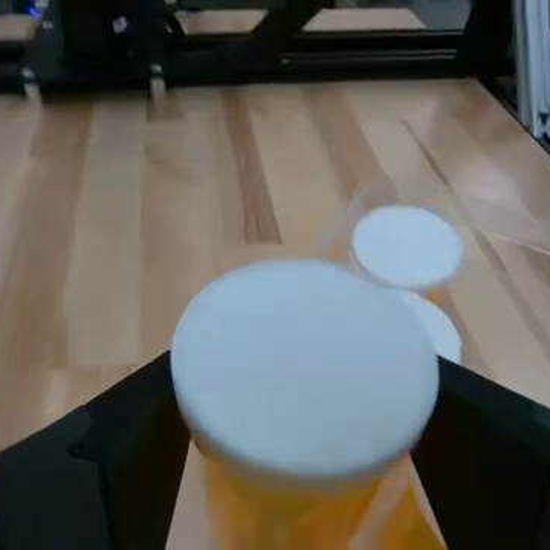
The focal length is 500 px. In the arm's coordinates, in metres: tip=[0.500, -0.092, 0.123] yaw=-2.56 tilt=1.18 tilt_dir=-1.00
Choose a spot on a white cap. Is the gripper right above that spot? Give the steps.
White cap: pixel (304, 372)
Where the gripper would land: (298, 366)
Offset right in the image ≈ -0.002 m
Offset up in the image ≈ -0.020 m
Image right, in the arm's axes = (cos(yaw), sin(yaw)) = (cos(-2.56), sin(-2.56)) = (-0.836, -0.549)
Image up, in the arm's axes = (-sin(yaw), cos(yaw)) = (0.549, -0.836)
Move = offset right · image right + offset up · image up = -0.002 · (-0.836, -0.549) + (-0.020) · (0.549, -0.836) = (-0.009, 0.018) m
New position = tip + move = (0.500, -0.092) + (-0.009, 0.018) = (0.491, -0.074) m
Length of the move = √((-0.009)² + 0.018²) = 0.02012 m
Lined up (within 0.02 m)? 0.02012 ≥ 0.02, so no
